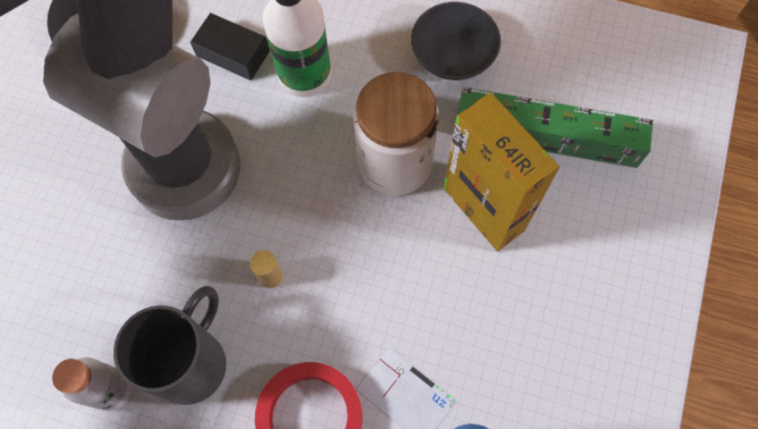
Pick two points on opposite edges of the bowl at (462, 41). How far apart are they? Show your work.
Real size ≈ 10.3 cm
Edges: (411, 41), (500, 41)
Size in pixels = 500 - 411 = 89 px
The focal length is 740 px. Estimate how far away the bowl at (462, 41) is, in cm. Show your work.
Depth = focal length * real size / size in pixels = 740 * 10.3 / 89 = 85.6 cm
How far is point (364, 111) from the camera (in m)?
0.709
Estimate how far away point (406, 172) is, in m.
0.758
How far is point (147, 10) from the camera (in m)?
0.568
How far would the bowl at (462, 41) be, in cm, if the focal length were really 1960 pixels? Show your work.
Depth = focal length * real size / size in pixels = 1960 * 10.3 / 89 = 226.8 cm
